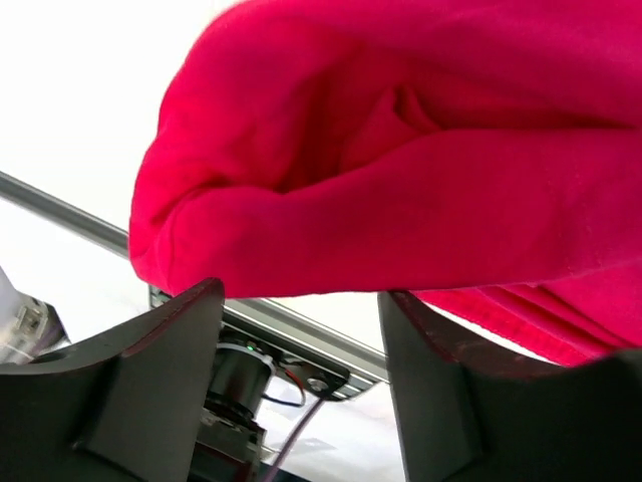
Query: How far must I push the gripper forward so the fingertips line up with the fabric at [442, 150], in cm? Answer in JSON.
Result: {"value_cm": 1.8}
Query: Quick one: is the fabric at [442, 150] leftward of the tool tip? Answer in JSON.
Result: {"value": false}
